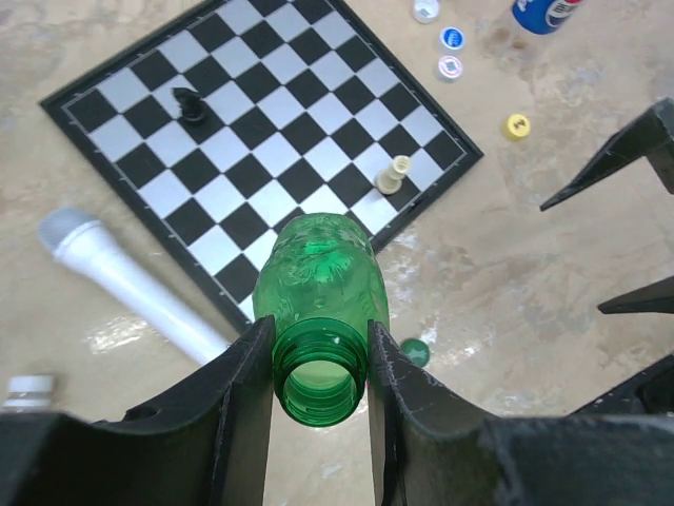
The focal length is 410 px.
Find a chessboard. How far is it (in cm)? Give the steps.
Position in the image: (264, 136)
Edge pixels: (149, 229), (372, 34)
Span in the image = √((372 - 149)² + (229 - 34)²) = 296 px
Physical span ≈ 31.3 cm
Distance from the camera = focal length · physical span / span in the image = 410 · 31.3 / 296 = 43.4 cm
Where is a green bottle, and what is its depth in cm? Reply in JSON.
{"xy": [321, 286], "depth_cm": 15.3}
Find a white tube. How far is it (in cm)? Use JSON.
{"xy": [126, 278], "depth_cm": 35.1}
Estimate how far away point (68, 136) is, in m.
0.38
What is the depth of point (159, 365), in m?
0.38
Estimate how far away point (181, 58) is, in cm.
40.9
